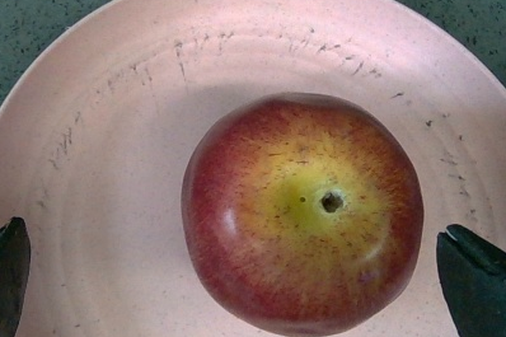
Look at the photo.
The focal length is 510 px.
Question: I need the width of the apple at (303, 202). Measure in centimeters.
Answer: about 7.1 centimeters

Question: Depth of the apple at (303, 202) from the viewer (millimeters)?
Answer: about 141 millimeters

